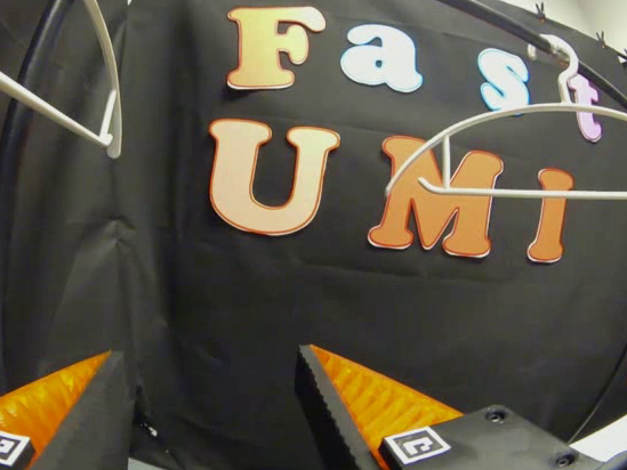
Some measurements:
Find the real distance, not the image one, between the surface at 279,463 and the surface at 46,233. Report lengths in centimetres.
101.3 cm
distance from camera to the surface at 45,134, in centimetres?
51.2 cm
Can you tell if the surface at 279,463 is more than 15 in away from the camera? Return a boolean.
true
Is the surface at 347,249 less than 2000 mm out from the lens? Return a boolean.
true
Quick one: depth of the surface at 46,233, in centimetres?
56.3 cm
